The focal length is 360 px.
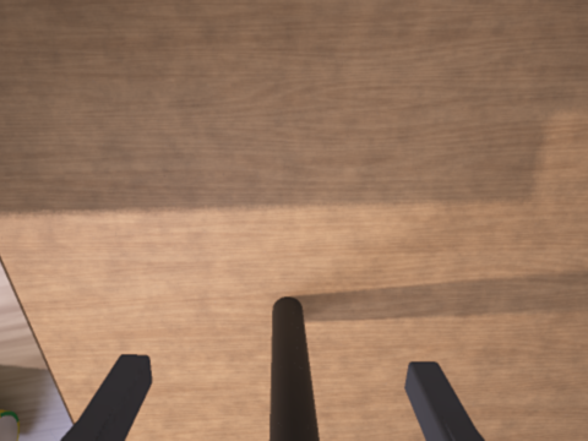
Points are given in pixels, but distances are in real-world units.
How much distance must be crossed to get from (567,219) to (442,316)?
433 millimetres

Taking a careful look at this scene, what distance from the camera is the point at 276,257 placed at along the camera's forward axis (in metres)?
1.005

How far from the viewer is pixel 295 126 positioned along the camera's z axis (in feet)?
2.963

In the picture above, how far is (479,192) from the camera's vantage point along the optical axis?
0.977 m

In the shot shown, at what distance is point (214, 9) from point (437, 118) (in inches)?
23.57

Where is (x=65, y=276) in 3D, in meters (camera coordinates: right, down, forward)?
(-0.645, 0.158, 0.991)

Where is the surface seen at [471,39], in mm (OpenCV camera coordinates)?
(421, -431, 864)

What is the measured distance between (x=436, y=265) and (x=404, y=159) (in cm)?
32.4

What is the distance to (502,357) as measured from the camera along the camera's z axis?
44.81 inches

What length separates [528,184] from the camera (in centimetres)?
97.6

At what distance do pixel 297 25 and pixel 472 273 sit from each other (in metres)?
0.822

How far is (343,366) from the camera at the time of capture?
44.20 inches

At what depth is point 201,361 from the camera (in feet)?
3.590

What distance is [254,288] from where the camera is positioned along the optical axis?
102.9cm

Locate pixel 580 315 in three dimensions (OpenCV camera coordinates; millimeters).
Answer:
(865, 288, 1106)

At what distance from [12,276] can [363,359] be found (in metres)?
1.050

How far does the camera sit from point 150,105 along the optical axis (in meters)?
0.872
